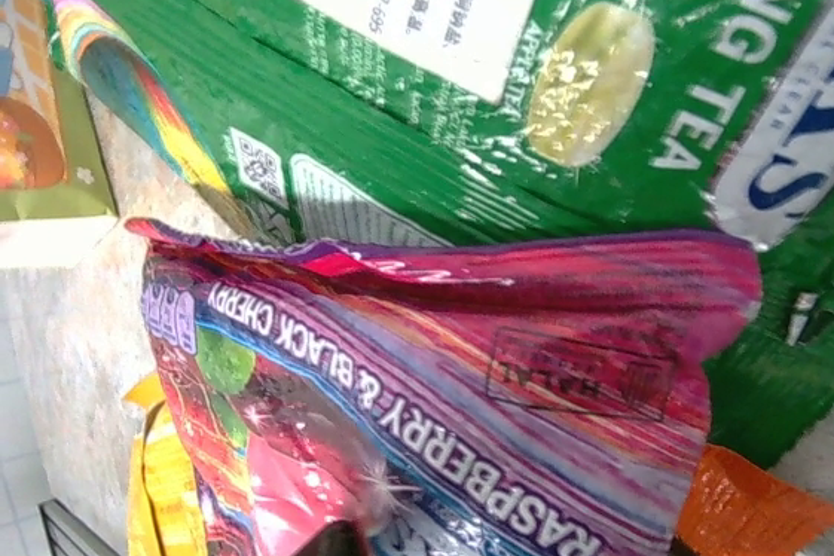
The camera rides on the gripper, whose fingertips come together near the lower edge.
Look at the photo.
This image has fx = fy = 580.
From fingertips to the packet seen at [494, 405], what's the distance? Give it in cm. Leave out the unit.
3.3
